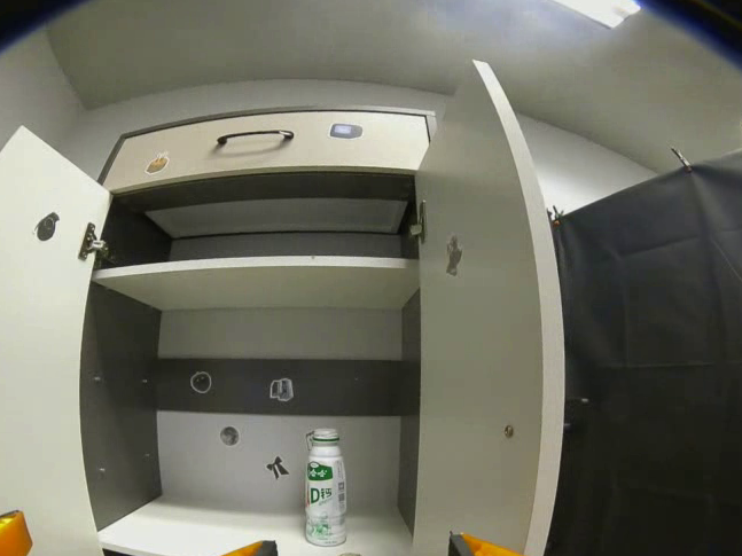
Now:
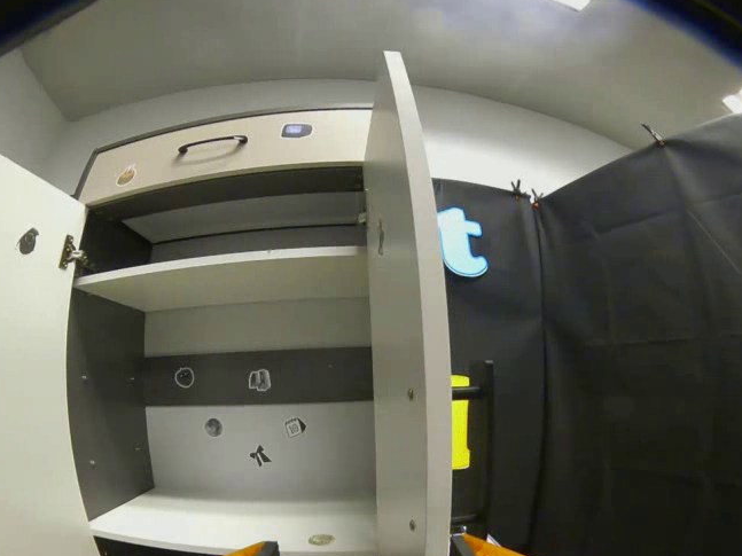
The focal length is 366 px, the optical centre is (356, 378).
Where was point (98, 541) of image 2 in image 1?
[106, 554]
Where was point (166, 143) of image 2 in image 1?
[203, 133]
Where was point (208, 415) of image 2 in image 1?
[224, 423]
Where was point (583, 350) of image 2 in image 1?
[597, 370]
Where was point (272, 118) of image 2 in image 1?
[319, 116]
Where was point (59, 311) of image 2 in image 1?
[75, 304]
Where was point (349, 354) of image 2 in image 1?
[376, 368]
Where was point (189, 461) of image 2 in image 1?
[202, 470]
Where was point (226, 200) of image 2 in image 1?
[262, 198]
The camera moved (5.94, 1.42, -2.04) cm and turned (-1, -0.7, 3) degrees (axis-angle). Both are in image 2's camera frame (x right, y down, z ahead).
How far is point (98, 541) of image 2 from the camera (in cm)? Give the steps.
Match in image 1: (106, 554)
Lens distortion: too large to triangulate
Estimated depth: about 43.5 cm
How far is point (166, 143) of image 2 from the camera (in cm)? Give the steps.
Match in image 1: (203, 133)
Lens distortion: too large to triangulate
Estimated depth: about 42.7 cm
